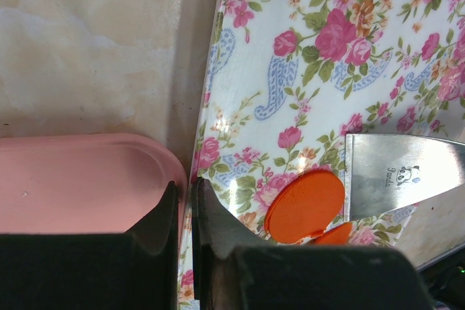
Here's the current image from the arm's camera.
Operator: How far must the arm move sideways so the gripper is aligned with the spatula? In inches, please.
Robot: 6.0 inches right
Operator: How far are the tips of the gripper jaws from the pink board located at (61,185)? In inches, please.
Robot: about 2.4 inches
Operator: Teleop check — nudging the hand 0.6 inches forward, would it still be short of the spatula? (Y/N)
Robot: Y
